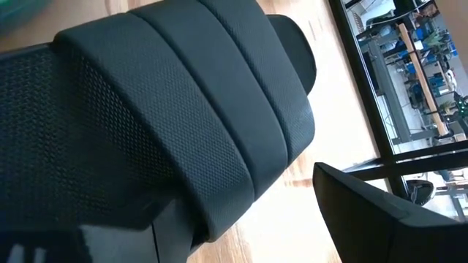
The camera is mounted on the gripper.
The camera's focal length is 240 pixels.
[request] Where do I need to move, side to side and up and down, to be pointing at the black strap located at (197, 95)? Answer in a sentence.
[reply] For the TCP to aim directly at the black strap located at (197, 95), the required in-plane correction is 2.4 centimeters to the left and 3.9 centimeters up.
